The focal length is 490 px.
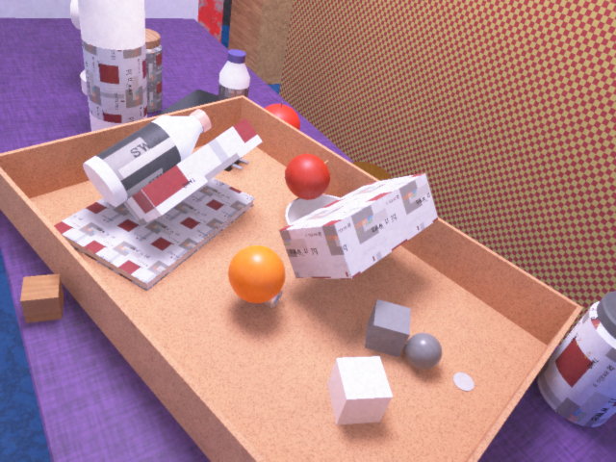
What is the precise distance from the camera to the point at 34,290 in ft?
1.625

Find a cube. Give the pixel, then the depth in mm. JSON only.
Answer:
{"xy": [358, 390], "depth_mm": 456}

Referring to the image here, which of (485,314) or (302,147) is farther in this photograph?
(302,147)

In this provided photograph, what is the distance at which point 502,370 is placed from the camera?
565mm

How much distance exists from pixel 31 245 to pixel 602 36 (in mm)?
894

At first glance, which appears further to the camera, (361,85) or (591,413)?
(361,85)

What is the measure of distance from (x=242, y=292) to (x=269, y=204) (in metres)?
0.236

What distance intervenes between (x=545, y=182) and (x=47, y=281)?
84.4 cm

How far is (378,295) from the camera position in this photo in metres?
0.623

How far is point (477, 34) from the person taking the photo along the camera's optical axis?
976 millimetres

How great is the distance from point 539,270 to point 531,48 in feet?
1.392

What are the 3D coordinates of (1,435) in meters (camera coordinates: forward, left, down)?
(1.040, 0.651, 0.435)

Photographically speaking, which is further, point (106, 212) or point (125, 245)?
point (106, 212)

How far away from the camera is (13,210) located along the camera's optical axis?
57.9 cm

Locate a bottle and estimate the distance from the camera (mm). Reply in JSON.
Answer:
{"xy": [144, 155], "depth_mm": 594}

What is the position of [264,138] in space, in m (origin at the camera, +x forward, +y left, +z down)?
(0.831, 0.074, -0.158)

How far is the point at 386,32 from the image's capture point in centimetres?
118.3

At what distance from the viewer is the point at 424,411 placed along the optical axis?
19.82 inches

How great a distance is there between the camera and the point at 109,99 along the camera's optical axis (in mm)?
735
